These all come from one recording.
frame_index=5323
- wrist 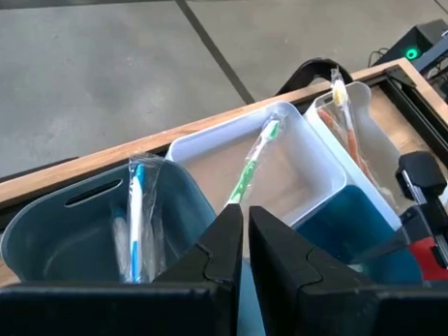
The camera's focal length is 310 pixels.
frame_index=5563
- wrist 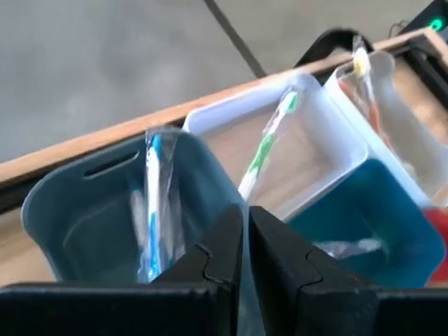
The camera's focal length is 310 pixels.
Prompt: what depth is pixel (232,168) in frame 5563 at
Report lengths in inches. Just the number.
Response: 13.9

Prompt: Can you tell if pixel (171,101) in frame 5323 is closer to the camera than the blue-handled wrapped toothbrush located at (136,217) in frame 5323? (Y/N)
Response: N.

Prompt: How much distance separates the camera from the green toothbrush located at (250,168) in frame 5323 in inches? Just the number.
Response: 14.6

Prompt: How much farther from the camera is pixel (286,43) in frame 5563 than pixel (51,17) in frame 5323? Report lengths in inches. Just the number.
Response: 18.1

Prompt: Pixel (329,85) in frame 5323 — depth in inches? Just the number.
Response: 21.1

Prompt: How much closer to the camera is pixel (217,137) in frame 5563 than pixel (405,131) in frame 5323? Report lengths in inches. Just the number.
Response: 9.3

